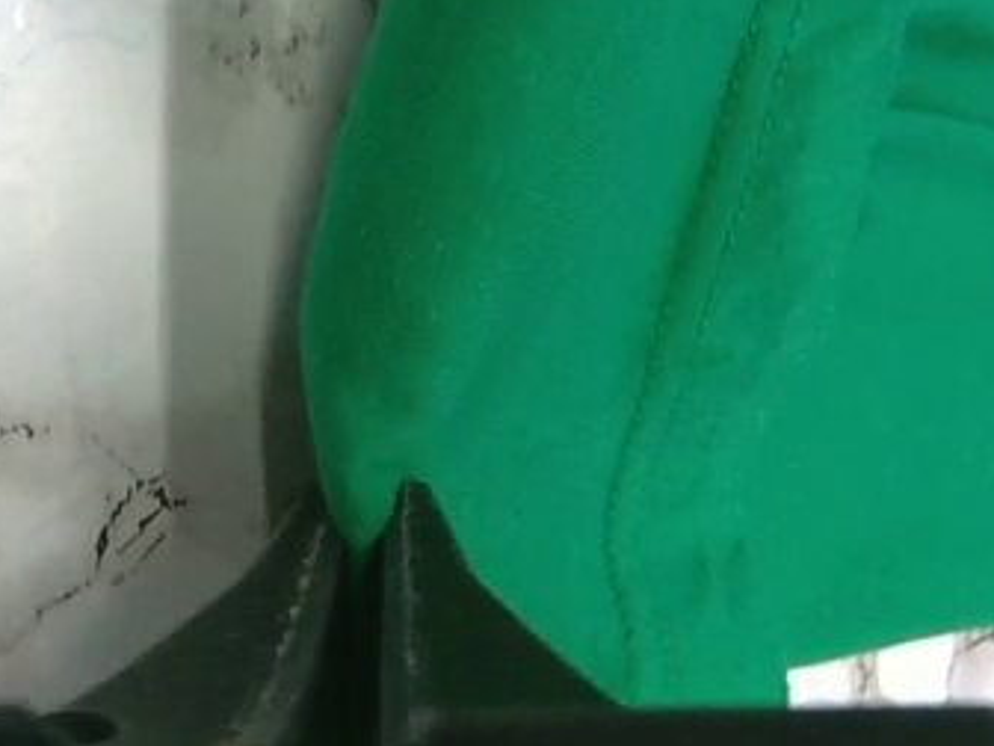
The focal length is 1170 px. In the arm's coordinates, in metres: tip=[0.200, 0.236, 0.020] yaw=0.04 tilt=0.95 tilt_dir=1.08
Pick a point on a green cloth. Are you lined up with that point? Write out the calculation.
Green cloth: at (826, 273)
Where the gripper would land if lowered vertically: (342, 500)
Offset right in the image: about 0.092 m
Offset up in the image: about 0.027 m
Image right, in the arm's axes = (cos(yaw), sin(yaw)) = (cos(0.04), sin(0.04)) = (0.999, 0.040)
Image up, in the arm's axes = (-sin(yaw), cos(yaw)) = (-0.040, 0.999)
Move = offset right * image right + offset up * image up = 0.092 * (0.999, 0.040) + 0.027 * (-0.040, 0.999) = (0.091, 0.031) m
Target = tip + move = (0.200, 0.236) + (0.091, 0.031) = (0.291, 0.267) m
Distance to move = sqrt(0.091^2 + 0.031^2) = 0.096 m
Lined up (within 0.02 m)? 0.096 >= 0.02, so no
